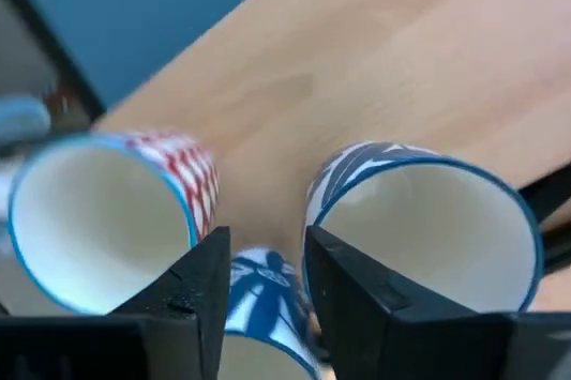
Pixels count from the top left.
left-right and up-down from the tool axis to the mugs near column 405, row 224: 9 cm right and 4 cm down
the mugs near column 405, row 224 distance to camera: 22 cm
